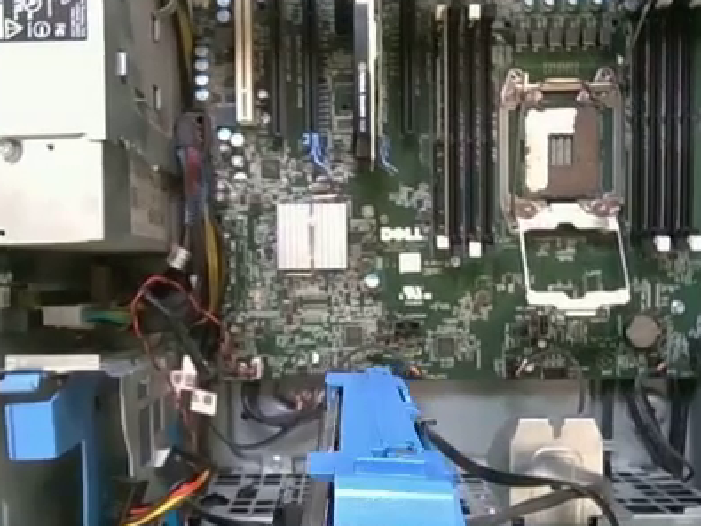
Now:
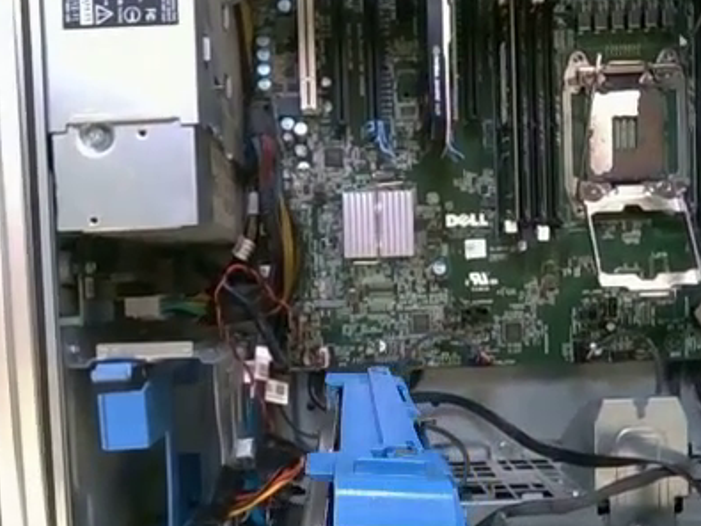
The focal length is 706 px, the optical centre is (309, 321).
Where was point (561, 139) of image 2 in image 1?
[497, 155]
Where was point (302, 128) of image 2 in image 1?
[239, 139]
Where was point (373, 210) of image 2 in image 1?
[307, 222]
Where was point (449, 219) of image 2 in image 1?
[384, 232]
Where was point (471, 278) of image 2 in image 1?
[404, 291]
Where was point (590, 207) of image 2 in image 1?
[522, 224]
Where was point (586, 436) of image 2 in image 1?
[505, 454]
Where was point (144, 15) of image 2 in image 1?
[54, 30]
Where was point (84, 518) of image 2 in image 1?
out of view
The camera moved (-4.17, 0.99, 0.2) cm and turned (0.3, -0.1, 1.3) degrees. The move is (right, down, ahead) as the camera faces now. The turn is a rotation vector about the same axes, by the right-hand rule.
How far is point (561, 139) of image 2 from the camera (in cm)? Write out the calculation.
Match in image 1: (497, 155)
Lens distortion: small
Without the rotation = (497, 155) rotated by (-0.3, 0.1, -1.3) degrees = (494, 155)
Shift in x = 494 - 561 = -67 px
Pixels from centre = 494 - 309 = 185 px
Depth = (focal length * move right - pixels from centre * move ahead) / shift = (706 * (-4.17) - 185 * 0.2) / (-67) = (-2944.02 - 37) / (-67) = -2981.02 / (-67) = 44.5 cm
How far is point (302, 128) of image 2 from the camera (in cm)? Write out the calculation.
Match in image 1: (239, 139)
Lens distortion: small
Without the rotation = (239, 139) rotated by (-0.3, 0.1, -1.3) degrees = (236, 145)
Shift in x = 236 - 302 = -66 px
Pixels from centre = 236 - 309 = -73 px
Depth = (focal length * move right - pixels from centre * move ahead) / shift = (706 * (-4.17) - (-73) * 0.2) / (-66) = (-2944.02 - (-14.6)) / (-66) = -2929.42 / (-66) = 44.4 cm
